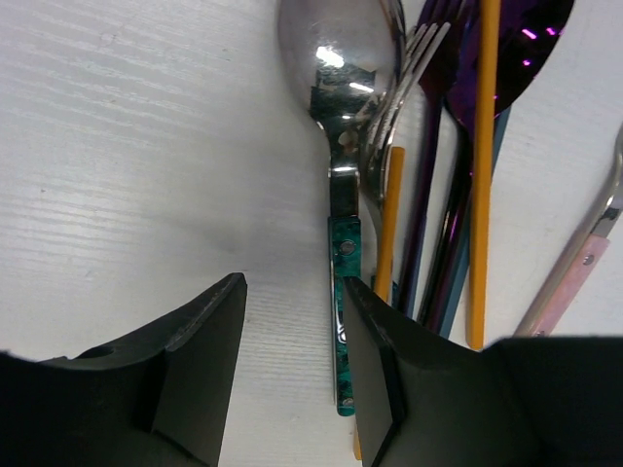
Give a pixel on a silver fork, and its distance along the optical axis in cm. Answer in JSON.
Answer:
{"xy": [389, 117], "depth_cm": 13.3}

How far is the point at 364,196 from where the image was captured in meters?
0.15

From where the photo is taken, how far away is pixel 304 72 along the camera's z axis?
12.5 centimetres

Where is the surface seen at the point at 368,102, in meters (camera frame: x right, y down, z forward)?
(0.021, -0.047, 0.130)

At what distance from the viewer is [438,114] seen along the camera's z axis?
0.14m

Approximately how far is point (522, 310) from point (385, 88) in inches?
5.63

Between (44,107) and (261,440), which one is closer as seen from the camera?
(44,107)

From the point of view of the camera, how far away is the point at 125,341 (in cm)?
8.2

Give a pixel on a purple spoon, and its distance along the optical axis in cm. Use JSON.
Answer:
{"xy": [531, 33], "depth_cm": 11.9}

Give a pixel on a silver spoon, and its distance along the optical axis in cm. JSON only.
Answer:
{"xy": [346, 248], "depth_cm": 15.3}

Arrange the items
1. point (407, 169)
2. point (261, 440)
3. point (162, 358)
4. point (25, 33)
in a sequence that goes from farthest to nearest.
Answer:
point (261, 440), point (407, 169), point (25, 33), point (162, 358)

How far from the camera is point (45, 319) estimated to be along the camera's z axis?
0.15 metres

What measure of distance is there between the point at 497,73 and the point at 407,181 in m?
0.05

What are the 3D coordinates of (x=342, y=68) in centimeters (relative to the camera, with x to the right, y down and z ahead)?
(1.1, -5.6, 12.5)

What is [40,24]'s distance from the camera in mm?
112

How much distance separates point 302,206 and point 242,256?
0.03m

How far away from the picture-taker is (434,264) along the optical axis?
173mm

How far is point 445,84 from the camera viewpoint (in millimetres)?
132

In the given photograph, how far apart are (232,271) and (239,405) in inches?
3.06

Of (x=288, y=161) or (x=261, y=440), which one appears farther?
(x=261, y=440)
